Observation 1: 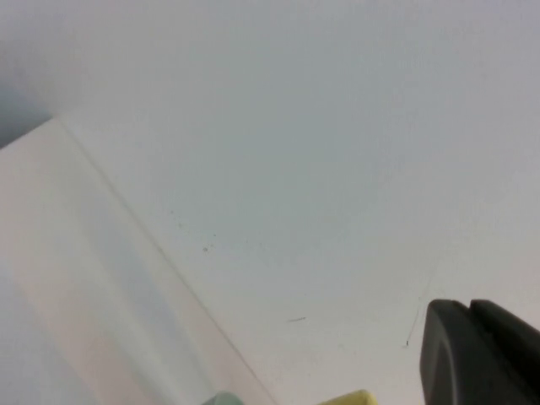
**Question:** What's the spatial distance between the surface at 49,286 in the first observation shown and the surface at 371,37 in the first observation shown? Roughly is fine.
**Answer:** 31 centimeters or so.

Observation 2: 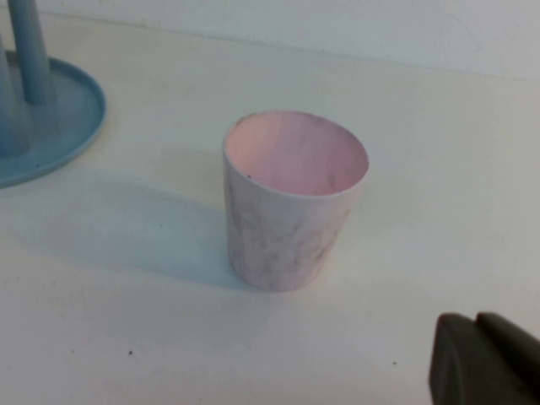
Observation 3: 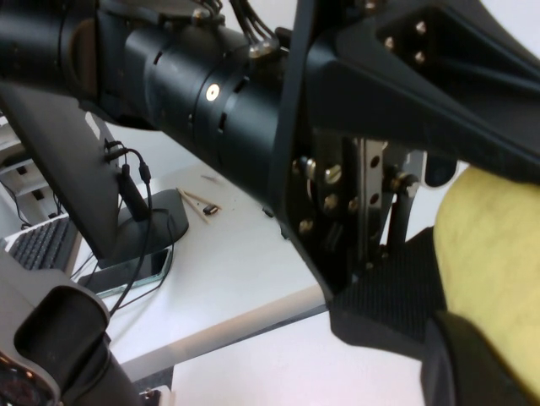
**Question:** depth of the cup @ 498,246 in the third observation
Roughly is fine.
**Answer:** About 11 centimeters from the camera.

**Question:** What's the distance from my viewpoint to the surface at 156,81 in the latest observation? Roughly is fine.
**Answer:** 22 centimeters, roughly.

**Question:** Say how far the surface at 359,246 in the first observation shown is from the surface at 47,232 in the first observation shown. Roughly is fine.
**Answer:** Best guess: 29 centimeters.

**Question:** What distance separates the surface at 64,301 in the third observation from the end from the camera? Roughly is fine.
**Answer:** About 39 centimeters.

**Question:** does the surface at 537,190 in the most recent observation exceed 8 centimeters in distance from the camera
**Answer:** Yes

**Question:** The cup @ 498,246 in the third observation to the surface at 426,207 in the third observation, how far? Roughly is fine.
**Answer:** About 61 centimeters.

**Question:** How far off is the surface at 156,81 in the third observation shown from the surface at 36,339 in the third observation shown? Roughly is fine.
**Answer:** Estimated: 28 centimeters.

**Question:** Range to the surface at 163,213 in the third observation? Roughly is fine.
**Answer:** Estimated at 95 centimeters.

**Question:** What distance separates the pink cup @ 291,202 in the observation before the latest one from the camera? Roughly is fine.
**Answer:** Depth: 24 centimeters.

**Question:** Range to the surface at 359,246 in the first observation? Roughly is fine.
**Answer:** 51 centimeters, roughly.

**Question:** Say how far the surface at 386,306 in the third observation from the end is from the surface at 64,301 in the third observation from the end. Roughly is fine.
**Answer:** It's about 33 centimeters.

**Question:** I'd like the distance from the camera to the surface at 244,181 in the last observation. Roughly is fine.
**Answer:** Looks like 19 centimeters.

